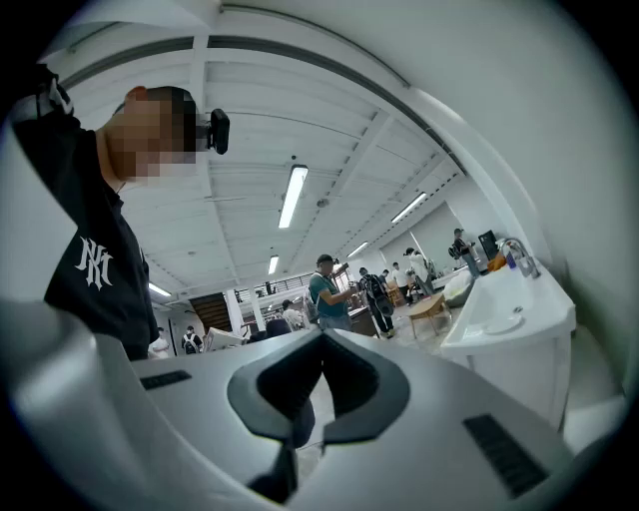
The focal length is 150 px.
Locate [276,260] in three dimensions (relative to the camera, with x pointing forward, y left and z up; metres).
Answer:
(3.756, 1.150, -0.156)

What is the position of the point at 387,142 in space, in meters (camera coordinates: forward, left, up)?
(1.964, -1.069, 1.807)

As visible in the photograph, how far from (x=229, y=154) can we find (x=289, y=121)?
78.3cm

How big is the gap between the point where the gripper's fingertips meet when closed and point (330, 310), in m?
1.71

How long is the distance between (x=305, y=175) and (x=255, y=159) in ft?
2.21

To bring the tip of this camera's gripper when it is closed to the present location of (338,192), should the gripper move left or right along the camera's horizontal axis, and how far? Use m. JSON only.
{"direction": "right", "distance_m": 0.317}

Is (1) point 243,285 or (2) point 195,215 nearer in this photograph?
(2) point 195,215

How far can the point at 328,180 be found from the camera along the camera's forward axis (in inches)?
94.68

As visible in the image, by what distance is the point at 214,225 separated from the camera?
2.05 m

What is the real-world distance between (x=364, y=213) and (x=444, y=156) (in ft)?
7.66

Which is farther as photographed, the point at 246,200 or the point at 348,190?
the point at 348,190

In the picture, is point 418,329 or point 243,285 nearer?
point 418,329

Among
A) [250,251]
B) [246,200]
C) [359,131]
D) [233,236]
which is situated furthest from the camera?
[250,251]

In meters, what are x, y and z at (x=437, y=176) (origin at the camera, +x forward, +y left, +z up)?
(3.257, -3.217, 2.175)

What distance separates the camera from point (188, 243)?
2.38 meters

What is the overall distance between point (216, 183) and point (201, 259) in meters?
2.27

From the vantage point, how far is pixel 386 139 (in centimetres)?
191.0

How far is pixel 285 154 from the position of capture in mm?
1707

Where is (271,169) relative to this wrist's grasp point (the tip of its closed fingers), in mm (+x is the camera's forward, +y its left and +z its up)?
(1733, 675, 1225)

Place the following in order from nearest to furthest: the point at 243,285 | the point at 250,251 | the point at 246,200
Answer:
the point at 246,200, the point at 250,251, the point at 243,285

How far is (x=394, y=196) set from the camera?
11.771 ft

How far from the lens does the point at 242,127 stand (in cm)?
119.4

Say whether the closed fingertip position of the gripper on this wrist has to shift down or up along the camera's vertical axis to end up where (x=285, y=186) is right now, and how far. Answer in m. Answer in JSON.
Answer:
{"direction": "up", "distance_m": 1.136}

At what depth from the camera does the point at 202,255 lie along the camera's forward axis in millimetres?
2925

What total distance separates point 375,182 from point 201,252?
402.5 centimetres

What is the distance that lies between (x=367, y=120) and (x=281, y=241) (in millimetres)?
2991

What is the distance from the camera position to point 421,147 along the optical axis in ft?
7.21
